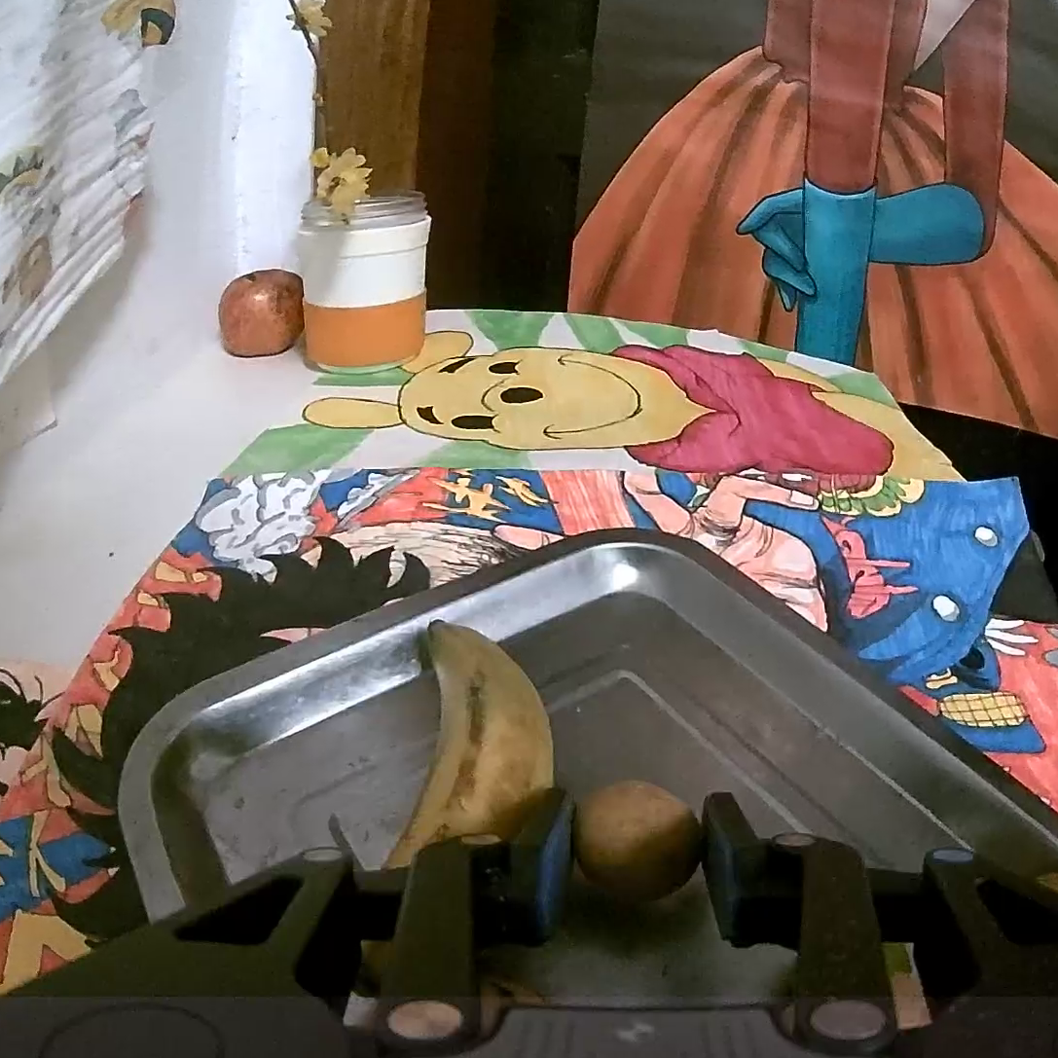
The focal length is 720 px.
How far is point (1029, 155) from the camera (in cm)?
52.8
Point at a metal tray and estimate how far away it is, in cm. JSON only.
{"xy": [670, 674], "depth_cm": 22.4}
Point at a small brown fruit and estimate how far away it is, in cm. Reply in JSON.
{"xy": [259, 306], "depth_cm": 38.9}
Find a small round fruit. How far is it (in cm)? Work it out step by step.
Position in the image: (638, 837)
Edges: (638, 782), (638, 901)
Span in the image = 901 - 782 = 119 px
Real span ≈ 2.4 cm
Depth = focal length * real span / span in the image = 720 * 2.4 / 119 = 14.5 cm
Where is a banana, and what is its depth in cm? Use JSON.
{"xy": [492, 771], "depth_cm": 15.5}
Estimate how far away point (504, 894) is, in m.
0.101
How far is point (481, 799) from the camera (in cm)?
14.9
